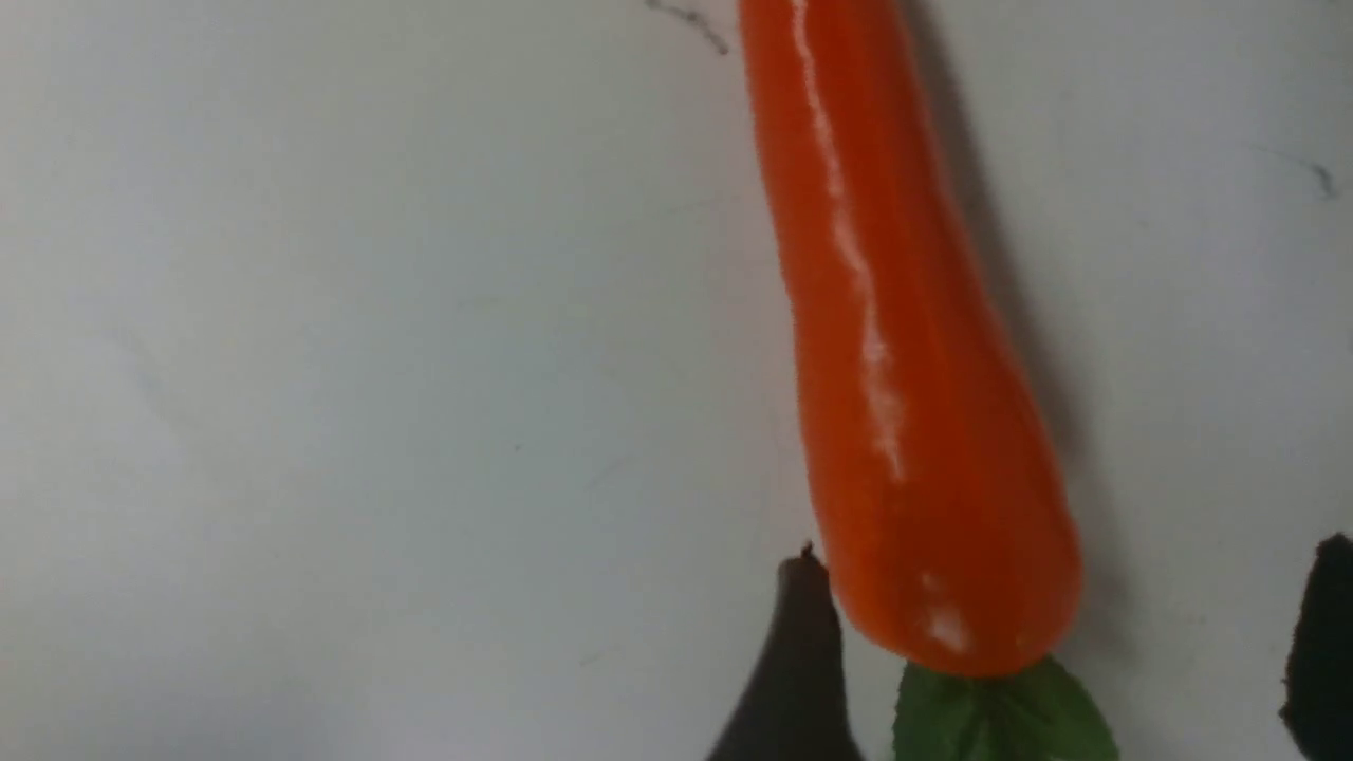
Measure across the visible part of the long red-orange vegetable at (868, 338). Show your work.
Actual size ≈ 3.3 cm
Edges: (796, 358), (990, 306)
Size in pixels = √((990 − 796)² + (358 − 306)²) = 201 px
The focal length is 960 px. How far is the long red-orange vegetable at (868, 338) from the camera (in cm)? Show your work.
Distance from the camera = focal length × actual size ÷ size in pixels = 960 × 3.3 ÷ 201 = 15.8 cm
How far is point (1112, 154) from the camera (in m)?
0.180
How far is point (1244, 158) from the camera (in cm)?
18.2
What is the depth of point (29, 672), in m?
0.180
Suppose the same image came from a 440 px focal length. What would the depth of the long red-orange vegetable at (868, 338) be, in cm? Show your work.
Distance from the camera = focal length × actual size ÷ size in pixels = 440 × 3.3 ÷ 201 = 7.2 cm
